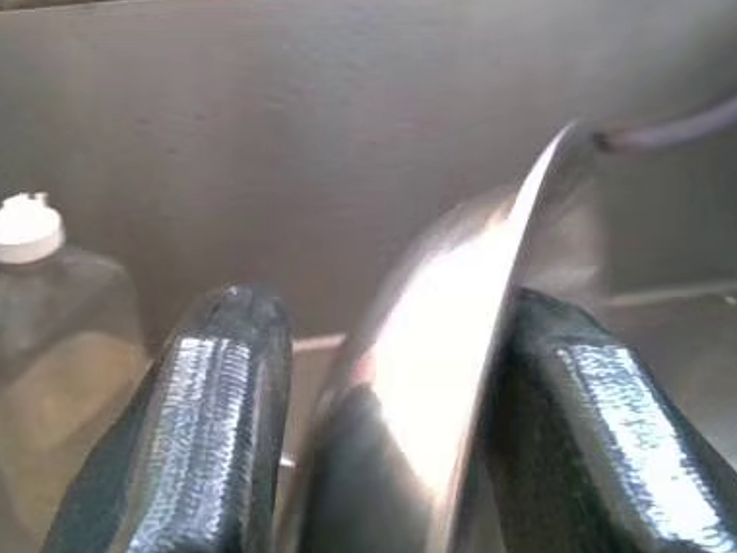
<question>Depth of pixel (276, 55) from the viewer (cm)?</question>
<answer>Around 35.9 centimeters</answer>
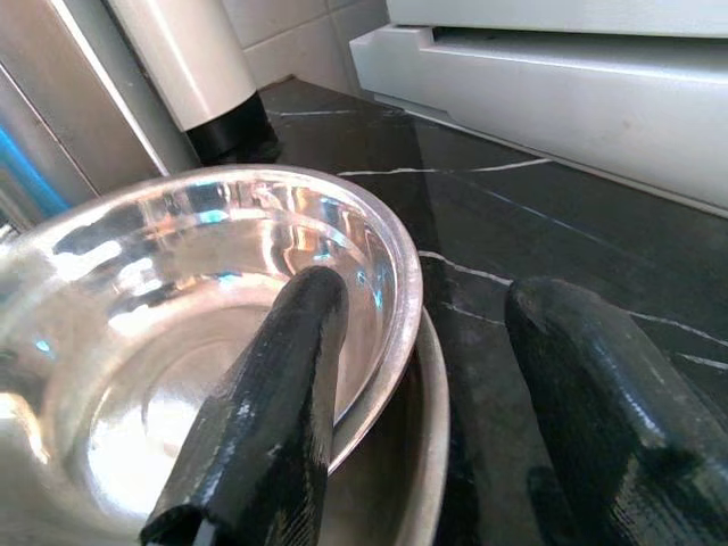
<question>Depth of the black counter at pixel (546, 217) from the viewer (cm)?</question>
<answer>Around 20.7 centimeters</answer>
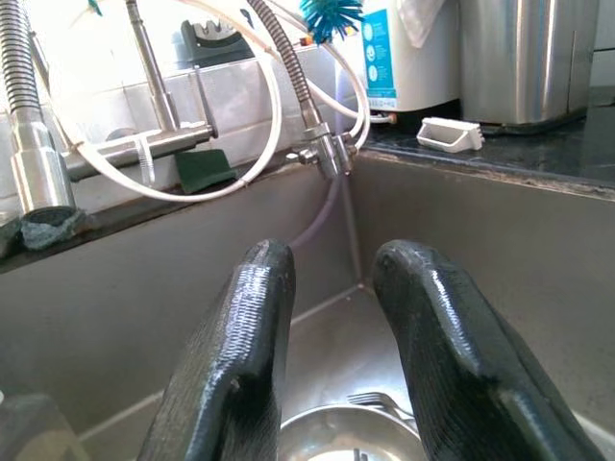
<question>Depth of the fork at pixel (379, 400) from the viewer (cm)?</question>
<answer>Around 39.2 centimeters</answer>
